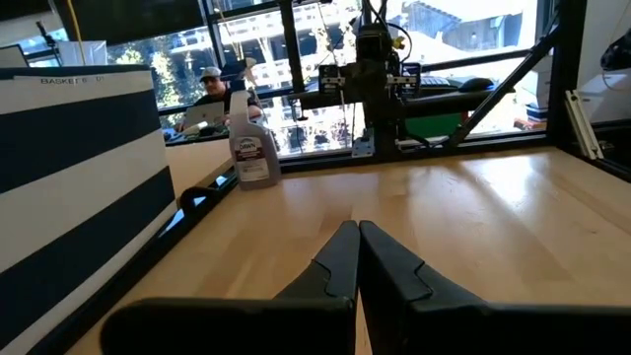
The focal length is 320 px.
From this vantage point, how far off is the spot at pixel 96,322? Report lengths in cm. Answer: 37.7
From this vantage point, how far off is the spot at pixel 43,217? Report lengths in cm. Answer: 33.0
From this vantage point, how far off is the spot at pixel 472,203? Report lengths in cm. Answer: 49.6
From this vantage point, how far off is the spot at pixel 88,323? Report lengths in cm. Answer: 37.0
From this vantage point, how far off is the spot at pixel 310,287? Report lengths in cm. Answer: 6.2
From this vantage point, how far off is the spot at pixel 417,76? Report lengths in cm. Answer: 54.2
